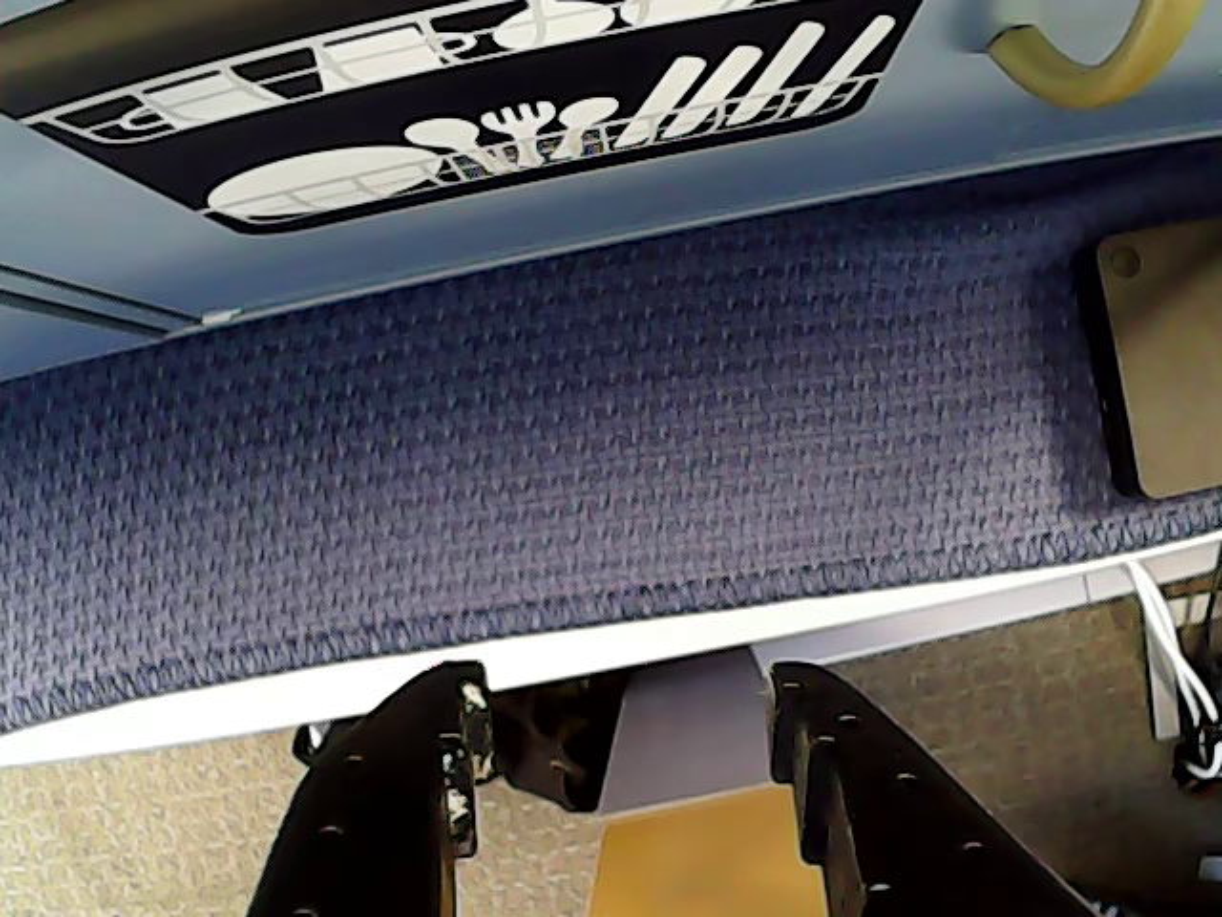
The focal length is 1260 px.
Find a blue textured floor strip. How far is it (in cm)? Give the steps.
Pixel: (575, 438)
Endpoints: (579, 255), (637, 617)
Size in pixels = √((637 − 579)² + (617 − 255)²) = 367 px
Actual size ≈ 8.5 cm
Distance = focal length × actual size / size in pixels = 1260 × 8.5 / 367 = 29.2 cm
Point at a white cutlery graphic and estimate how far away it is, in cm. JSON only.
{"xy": [516, 123], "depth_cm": 19.8}
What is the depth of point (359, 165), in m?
0.202
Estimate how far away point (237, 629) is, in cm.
29.4
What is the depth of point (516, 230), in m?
0.260
